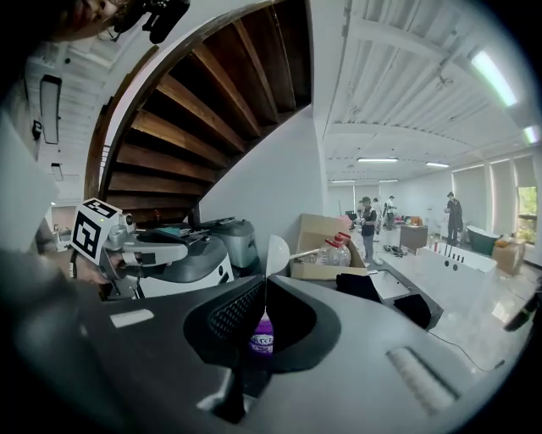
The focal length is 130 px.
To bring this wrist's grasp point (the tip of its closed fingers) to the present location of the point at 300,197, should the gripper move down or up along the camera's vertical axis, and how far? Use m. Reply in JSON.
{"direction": "up", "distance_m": 0.235}

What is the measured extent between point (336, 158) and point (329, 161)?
21.2cm

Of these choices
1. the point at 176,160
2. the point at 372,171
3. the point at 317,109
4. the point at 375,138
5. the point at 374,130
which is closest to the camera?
the point at 176,160

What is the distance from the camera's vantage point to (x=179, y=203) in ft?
4.96

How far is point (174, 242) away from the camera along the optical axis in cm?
19.5

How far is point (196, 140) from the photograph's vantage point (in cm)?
99.6

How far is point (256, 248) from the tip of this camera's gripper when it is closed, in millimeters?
1327

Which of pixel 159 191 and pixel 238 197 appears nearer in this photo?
pixel 159 191

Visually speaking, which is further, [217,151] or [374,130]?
[374,130]

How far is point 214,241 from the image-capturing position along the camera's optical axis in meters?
0.63

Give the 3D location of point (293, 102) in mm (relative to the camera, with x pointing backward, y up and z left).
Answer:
(-1151, 1227, -272)

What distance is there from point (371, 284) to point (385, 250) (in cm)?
393.1

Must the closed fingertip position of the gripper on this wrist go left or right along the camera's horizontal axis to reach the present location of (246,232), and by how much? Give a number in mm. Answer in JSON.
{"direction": "left", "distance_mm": 208}

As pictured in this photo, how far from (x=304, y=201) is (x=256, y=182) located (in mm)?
630

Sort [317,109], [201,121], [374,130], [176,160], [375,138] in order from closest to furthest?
[201,121], [176,160], [317,109], [374,130], [375,138]

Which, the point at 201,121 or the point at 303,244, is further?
the point at 303,244

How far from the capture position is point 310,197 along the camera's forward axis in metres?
1.47

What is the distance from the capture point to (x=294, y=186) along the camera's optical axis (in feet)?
4.87

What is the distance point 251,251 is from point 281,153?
117.5 centimetres

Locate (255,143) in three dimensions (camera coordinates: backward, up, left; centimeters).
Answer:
(-146.8, 85.1, 17.0)

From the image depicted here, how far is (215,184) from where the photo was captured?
5.462 ft

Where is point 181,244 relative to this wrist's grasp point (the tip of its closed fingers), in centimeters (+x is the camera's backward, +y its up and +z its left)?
(-8.0, -0.1, 13.9)

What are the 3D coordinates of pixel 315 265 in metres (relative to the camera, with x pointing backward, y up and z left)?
(-0.784, -0.355, -0.308)

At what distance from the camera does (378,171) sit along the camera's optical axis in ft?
11.78

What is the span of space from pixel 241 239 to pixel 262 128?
131.4 centimetres

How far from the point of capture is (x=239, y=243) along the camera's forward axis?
3.603 ft

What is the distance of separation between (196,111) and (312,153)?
4.131ft
